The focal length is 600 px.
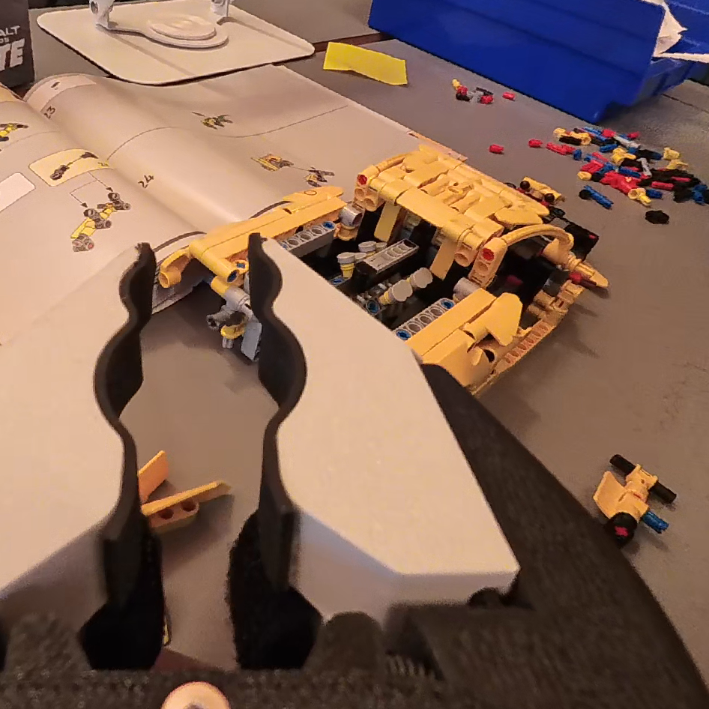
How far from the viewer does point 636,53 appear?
543 millimetres

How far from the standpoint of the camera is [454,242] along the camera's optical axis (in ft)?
0.880

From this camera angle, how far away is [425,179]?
0.919 feet

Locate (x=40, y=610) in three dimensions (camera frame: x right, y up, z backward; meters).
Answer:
(-0.033, -0.027, -0.061)

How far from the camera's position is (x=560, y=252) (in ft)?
1.039

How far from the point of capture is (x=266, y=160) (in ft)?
1.235

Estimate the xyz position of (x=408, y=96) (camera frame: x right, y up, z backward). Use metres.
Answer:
(0.044, 0.229, -0.542)

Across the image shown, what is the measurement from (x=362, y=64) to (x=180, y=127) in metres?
0.277

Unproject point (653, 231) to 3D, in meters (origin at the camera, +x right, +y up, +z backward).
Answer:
(0.192, 0.086, -0.462)

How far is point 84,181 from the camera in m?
0.260

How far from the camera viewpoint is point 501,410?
29.2cm

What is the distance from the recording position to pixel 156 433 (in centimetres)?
22.3

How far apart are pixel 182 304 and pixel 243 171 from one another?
0.097m

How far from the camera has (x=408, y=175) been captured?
0.918 feet
